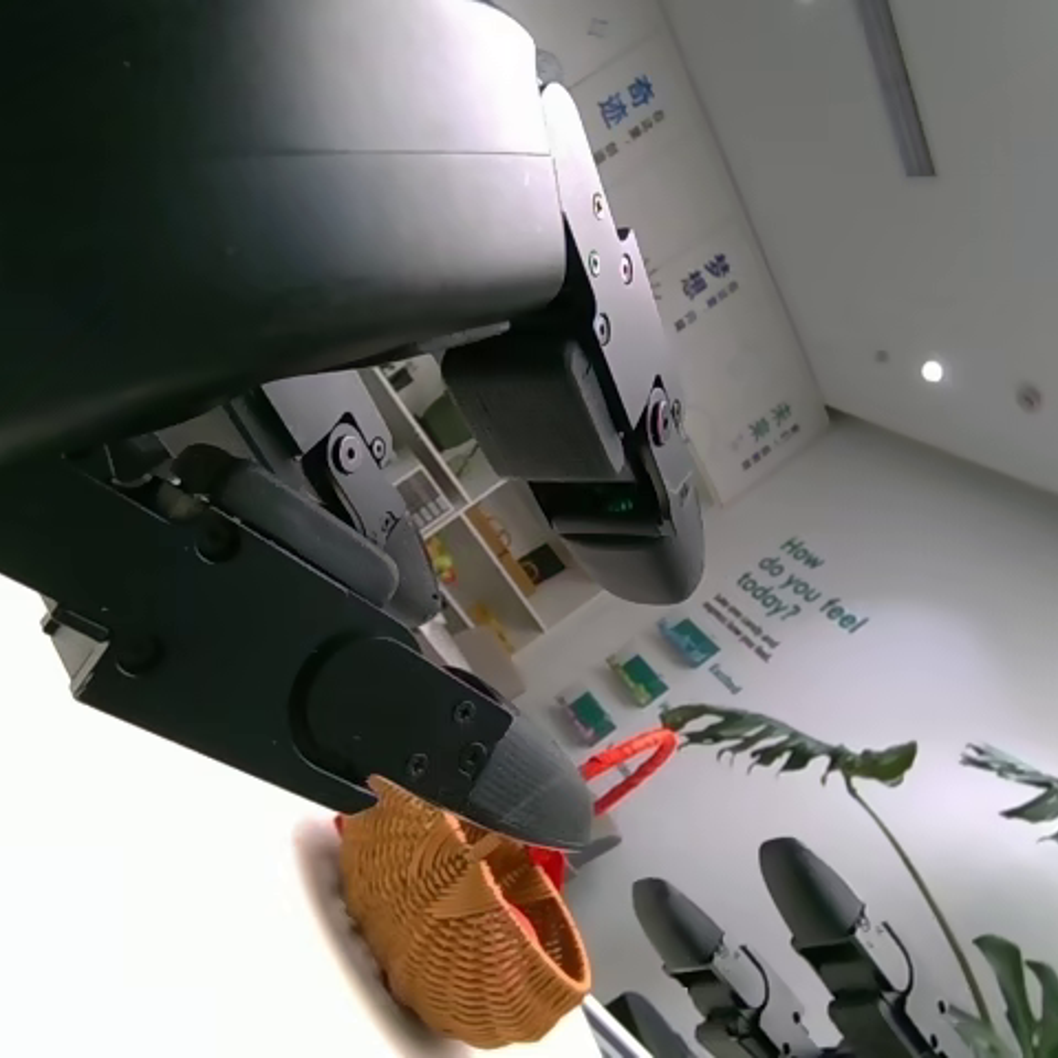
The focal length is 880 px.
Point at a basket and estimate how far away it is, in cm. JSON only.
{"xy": [461, 929], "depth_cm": 45.5}
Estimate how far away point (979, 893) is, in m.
2.52
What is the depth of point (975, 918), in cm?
248.4
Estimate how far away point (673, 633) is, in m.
3.83
